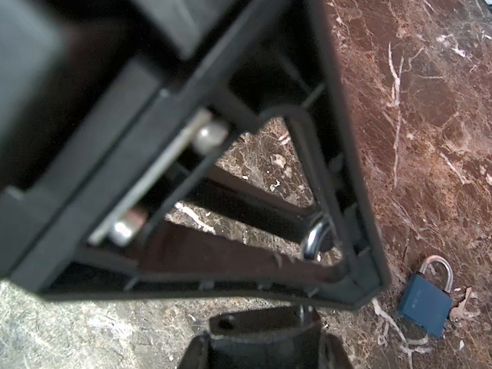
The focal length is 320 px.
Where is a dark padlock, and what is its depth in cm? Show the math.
Pixel: (425, 307)
Endpoints: (419, 325), (442, 257)
Size in pixels = √((442 − 419)² + (325 − 257)²) = 72 px
Physical size ≈ 7.5 cm
Depth = focal length × physical size ÷ size in pixels = 320 × 7.5 ÷ 72 = 33.3 cm
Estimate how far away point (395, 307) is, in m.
0.325
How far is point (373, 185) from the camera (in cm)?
35.1
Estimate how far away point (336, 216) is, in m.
0.070
